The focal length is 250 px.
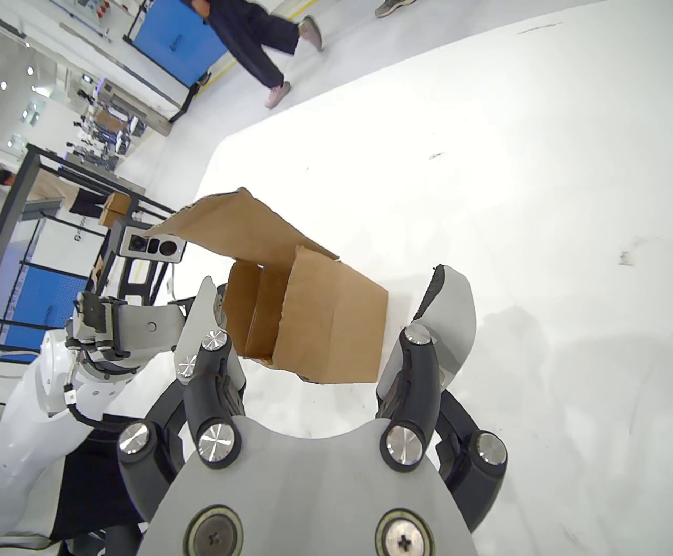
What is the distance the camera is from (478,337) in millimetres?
173

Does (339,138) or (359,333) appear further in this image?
(339,138)

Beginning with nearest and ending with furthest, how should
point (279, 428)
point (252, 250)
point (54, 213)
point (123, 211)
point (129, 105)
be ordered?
point (252, 250)
point (279, 428)
point (123, 211)
point (54, 213)
point (129, 105)

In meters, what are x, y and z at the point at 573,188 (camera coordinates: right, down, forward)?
(0.178, -0.059, 0.156)

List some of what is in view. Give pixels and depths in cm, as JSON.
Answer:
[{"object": "carton", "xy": [326, 316], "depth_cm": 16.1}]

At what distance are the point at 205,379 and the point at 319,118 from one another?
0.407 meters

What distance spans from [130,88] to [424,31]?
12.880 ft

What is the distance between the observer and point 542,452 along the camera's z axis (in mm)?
132

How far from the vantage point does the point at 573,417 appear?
0.128 m

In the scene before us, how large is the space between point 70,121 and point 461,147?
604.9cm

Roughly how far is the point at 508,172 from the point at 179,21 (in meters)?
3.996

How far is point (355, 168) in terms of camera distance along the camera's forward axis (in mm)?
299

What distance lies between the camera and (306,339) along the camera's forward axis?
15.1 cm

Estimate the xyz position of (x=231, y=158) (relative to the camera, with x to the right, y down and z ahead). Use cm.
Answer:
(-18.5, -25.2, 55.0)

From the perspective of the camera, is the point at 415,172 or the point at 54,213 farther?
the point at 54,213

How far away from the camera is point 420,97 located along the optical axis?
0.264 m

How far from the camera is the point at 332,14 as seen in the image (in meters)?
1.828

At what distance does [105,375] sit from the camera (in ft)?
0.832
